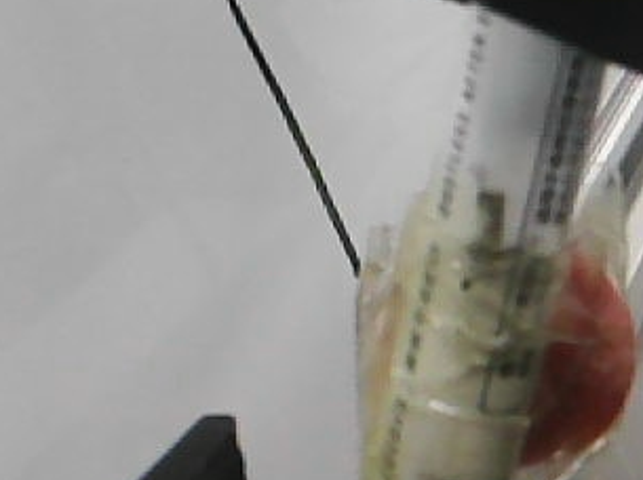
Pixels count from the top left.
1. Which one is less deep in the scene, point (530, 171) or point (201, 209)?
Point (530, 171)
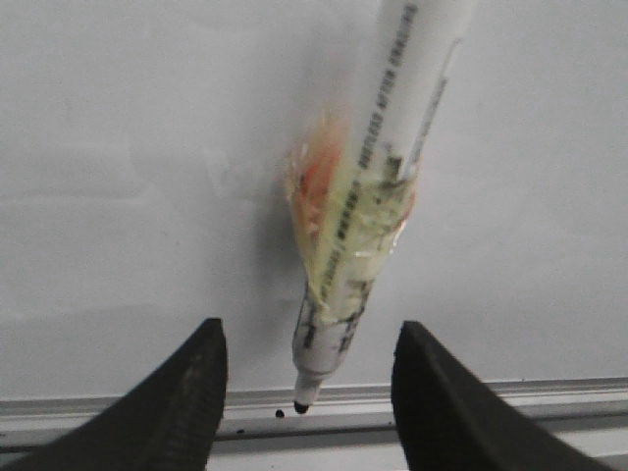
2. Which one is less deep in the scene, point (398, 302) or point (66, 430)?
Point (398, 302)
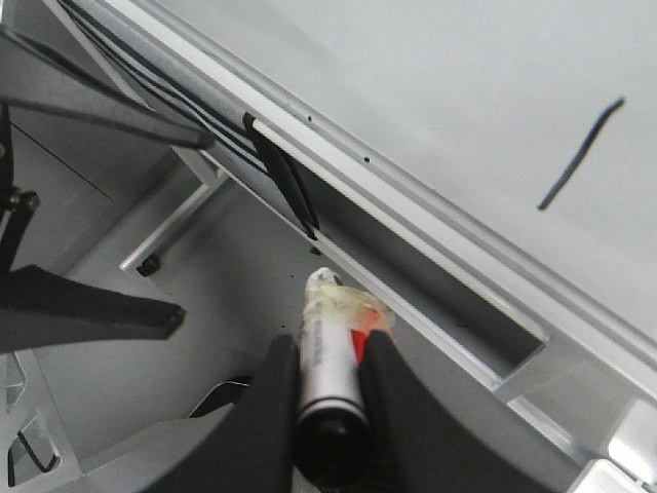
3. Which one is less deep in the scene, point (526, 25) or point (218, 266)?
Point (526, 25)
